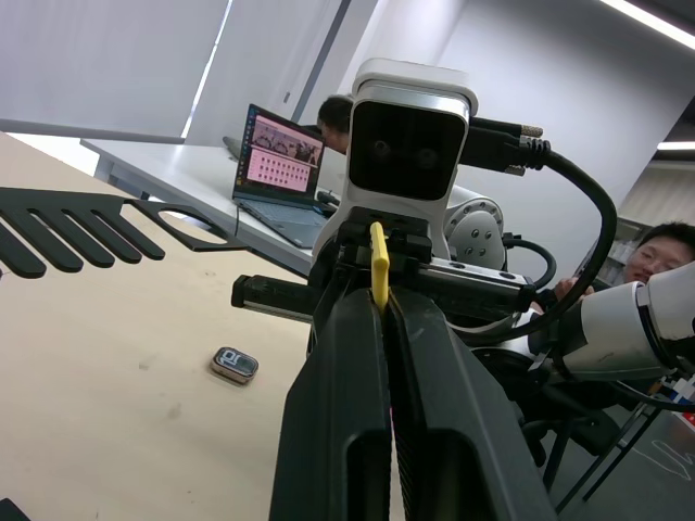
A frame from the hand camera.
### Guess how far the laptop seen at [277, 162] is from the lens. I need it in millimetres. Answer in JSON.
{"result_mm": 1103}

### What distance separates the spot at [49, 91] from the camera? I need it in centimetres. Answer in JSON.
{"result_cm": 95.9}

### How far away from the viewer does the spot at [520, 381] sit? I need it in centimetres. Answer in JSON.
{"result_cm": 33.7}

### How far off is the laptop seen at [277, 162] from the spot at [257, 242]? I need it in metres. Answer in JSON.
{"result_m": 0.268}

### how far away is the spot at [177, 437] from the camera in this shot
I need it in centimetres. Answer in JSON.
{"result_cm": 29.7}

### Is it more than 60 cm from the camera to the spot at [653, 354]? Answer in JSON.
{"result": false}

